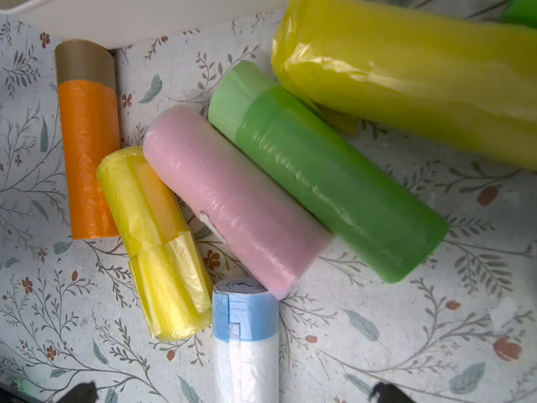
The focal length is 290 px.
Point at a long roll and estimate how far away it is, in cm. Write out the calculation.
Location: (246, 385)
Edges: (215, 387), (279, 386)
Size in the image = sqrt((279 - 215)**2 + (387 - 386)**2) = 64 px
True size ~ 4.3 cm
Depth = focal length * true size / size in the image = 290 * 4.3 / 64 = 19.5 cm
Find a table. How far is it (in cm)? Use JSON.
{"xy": [417, 341], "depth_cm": 17.8}
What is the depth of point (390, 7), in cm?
13.8
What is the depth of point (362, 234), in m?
0.151
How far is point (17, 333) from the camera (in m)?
0.348
